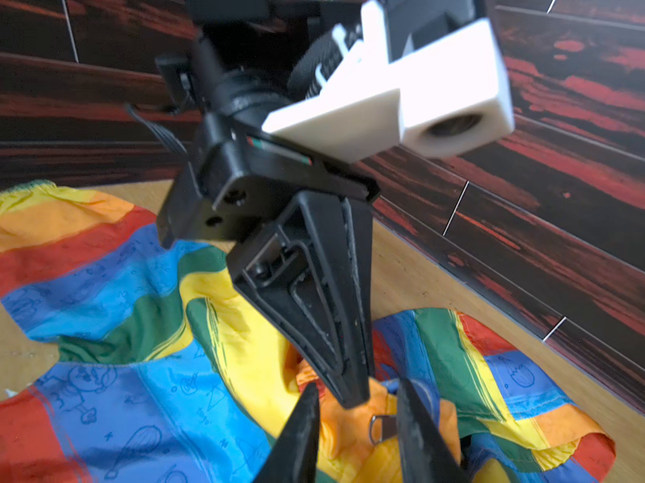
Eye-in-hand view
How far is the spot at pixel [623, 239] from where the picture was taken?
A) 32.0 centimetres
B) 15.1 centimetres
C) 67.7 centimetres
A

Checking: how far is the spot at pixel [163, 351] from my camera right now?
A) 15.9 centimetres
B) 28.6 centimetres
B

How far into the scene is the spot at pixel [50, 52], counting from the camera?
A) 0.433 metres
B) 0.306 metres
A

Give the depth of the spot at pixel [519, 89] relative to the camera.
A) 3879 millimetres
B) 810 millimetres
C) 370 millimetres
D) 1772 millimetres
C

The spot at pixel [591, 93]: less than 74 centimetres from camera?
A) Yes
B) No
A

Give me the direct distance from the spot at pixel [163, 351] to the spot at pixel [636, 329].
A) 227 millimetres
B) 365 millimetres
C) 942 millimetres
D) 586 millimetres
D

